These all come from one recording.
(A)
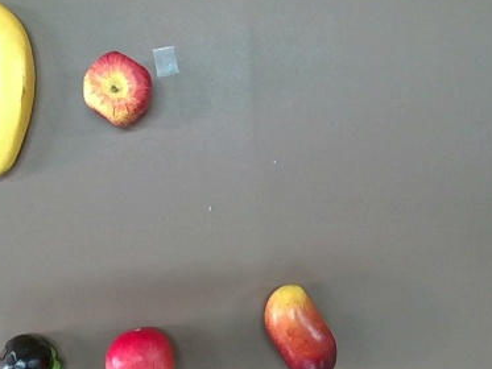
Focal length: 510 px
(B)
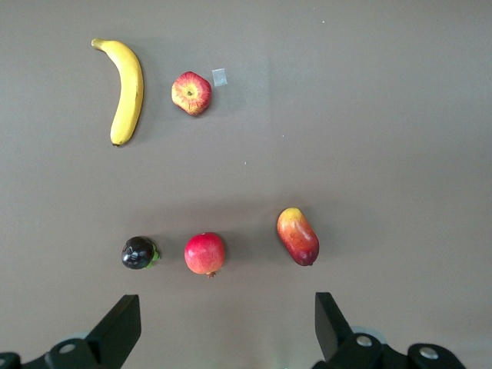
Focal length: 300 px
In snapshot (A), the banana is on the left.
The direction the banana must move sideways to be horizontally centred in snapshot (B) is right.
